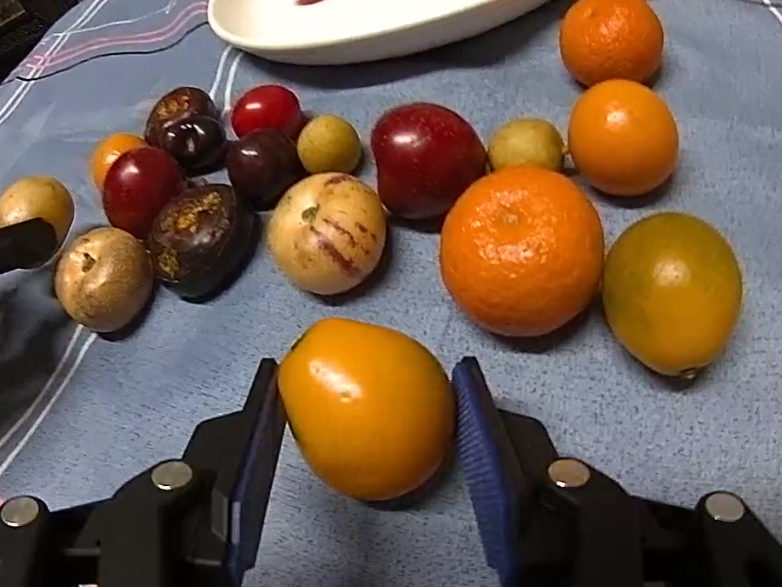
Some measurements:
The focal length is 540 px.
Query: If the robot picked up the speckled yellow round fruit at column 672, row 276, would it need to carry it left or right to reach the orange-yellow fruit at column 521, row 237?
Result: Left.
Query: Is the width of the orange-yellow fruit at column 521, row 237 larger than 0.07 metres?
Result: No.
